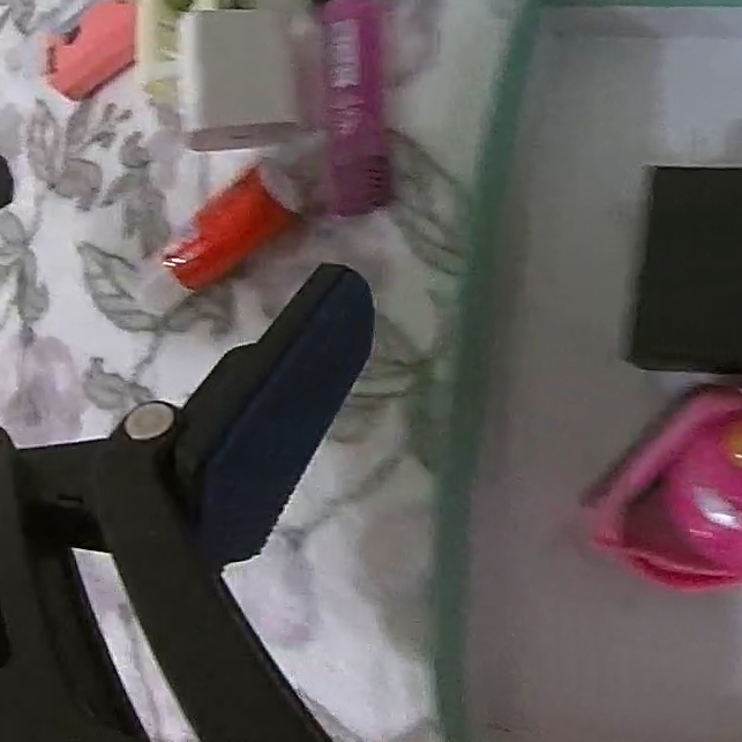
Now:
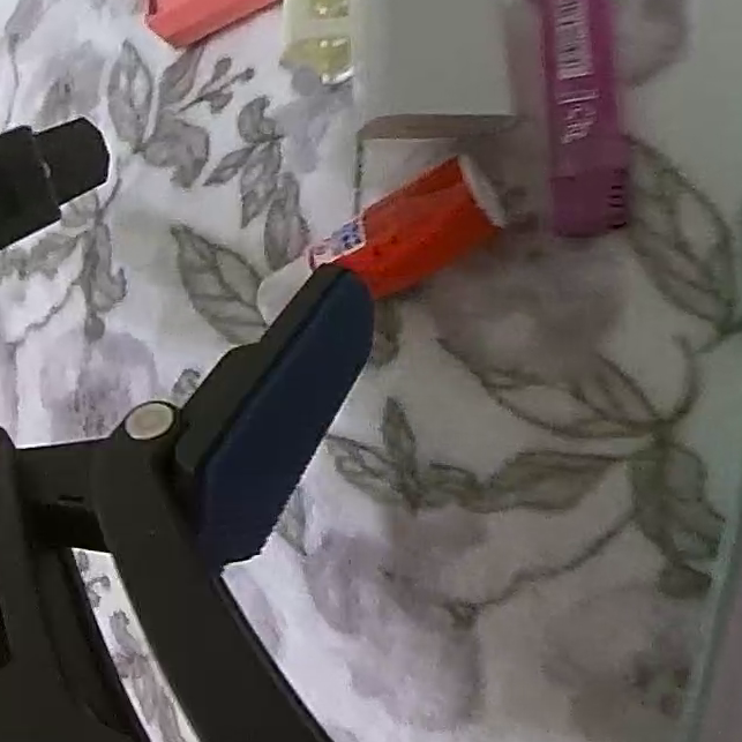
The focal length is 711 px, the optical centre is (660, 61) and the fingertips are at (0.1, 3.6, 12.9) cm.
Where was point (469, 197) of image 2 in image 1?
[264, 191]
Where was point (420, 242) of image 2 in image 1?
[238, 230]
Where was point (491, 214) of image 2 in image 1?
[285, 202]
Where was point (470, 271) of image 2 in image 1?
[279, 251]
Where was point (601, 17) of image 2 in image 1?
[370, 35]
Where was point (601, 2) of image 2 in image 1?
[371, 23]
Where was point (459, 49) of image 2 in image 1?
[253, 73]
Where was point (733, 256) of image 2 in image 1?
[470, 221]
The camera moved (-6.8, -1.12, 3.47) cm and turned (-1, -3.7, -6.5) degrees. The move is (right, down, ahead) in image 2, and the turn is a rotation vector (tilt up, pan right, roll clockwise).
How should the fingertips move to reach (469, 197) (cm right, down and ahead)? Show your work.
Same point in image 1: (264, 191)
Lens distortion: too large to triangulate
Depth by eye ≈ 17.1 cm
Right of the camera ≈ -4.8 cm
Down from the camera ≈ 3.4 cm
Offset = (right, down, depth) − fingertips = (-4.8, 3.4, 17.1) − (0.1, 3.6, 12.9) = (-4.9, -0.2, 4.2) cm
If I closed now, would that point be between the fingertips? no
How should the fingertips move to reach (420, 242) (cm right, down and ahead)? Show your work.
Same point in image 1: (238, 230)
Lens distortion: too large to triangulate
Depth by eye ≈ 16.7 cm
Right of the camera ≈ -6.0 cm
Down from the camera ≈ 4.5 cm
Offset = (right, down, depth) − fingertips = (-6.0, 4.5, 16.7) − (0.1, 3.6, 12.9) = (-6.1, 0.9, 3.8) cm
If I closed now, would that point be between the fingertips? no
